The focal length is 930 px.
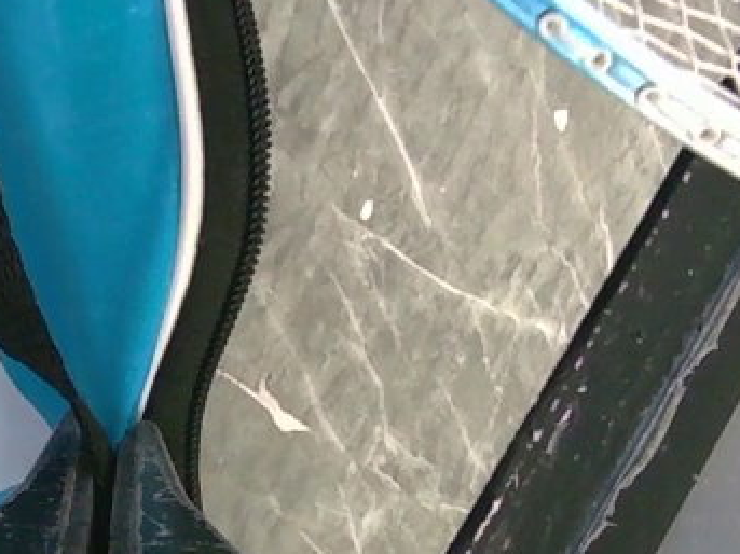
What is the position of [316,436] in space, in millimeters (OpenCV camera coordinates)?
(-23, 64, 377)

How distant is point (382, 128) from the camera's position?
0.374 m

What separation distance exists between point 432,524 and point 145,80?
332 millimetres

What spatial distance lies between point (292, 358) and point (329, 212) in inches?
2.29

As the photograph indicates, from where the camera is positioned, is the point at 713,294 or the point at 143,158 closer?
the point at 143,158

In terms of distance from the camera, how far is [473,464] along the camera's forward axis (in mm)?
433

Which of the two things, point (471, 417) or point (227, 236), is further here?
point (471, 417)

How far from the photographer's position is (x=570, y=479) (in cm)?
47.1

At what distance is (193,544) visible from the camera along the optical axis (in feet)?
0.294

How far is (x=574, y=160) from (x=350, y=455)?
0.164 meters

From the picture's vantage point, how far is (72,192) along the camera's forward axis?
0.126m

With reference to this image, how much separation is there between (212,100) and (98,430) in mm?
49

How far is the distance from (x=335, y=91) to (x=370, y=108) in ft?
0.057

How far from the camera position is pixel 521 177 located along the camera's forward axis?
0.422 m

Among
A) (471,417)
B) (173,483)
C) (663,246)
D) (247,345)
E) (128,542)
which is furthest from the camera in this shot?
(663,246)

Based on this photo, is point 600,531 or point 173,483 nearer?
point 173,483

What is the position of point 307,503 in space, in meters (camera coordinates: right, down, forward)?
(-0.026, 0.092, 0.379)

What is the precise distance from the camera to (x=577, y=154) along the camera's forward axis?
0.440 m

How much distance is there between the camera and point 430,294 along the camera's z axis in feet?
1.317

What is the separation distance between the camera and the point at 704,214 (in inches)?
19.57

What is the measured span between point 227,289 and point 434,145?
0.264 metres

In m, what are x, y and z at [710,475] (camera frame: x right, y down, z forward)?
(0.173, 0.105, 0.532)

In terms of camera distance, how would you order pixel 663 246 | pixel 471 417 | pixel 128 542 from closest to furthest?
1. pixel 128 542
2. pixel 471 417
3. pixel 663 246
